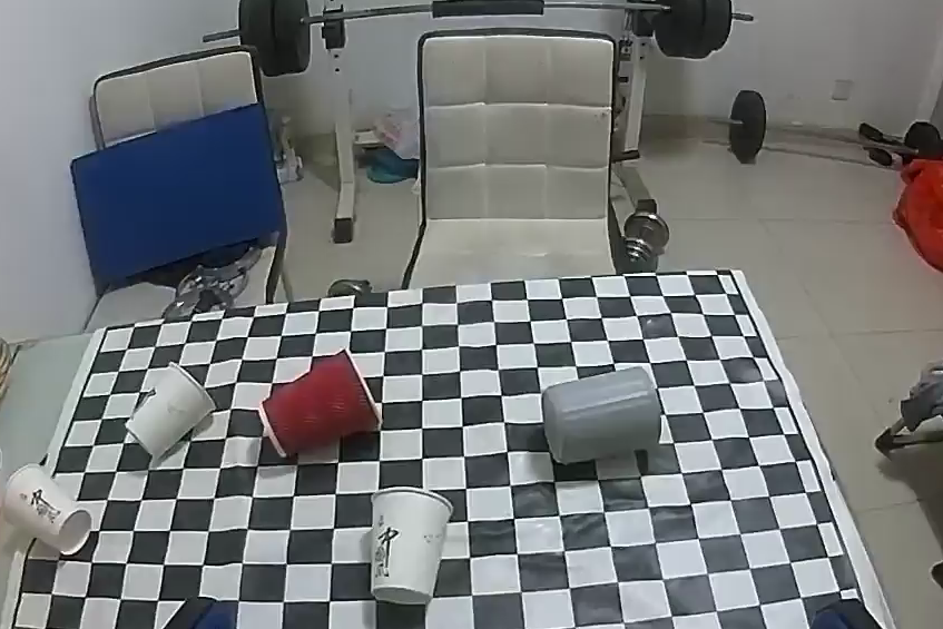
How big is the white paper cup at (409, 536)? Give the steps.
Real span ≈ 10.1 cm
Edges: (403, 602), (414, 489)
Span in the image = √((414 - 403)² + (602 - 489)²) = 114 px
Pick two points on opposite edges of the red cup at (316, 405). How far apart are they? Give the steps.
Real span ≈ 7.6 cm
Edges: (306, 373), (329, 444)
Span in the image = √((329 - 306)² + (444 - 373)²) = 75 px
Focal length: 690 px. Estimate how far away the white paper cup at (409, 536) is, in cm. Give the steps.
Depth = focal length · real span / span in the image = 690 · 10.1 / 114 = 61.1 cm
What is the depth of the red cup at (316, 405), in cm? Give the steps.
Depth = focal length · real span / span in the image = 690 · 7.6 / 75 = 69.9 cm
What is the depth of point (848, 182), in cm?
257.0
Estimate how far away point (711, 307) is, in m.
0.876
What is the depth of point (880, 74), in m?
2.519
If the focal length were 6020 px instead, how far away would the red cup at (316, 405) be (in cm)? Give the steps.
Depth = focal length · real span / span in the image = 6020 · 7.6 / 75 = 610.0 cm
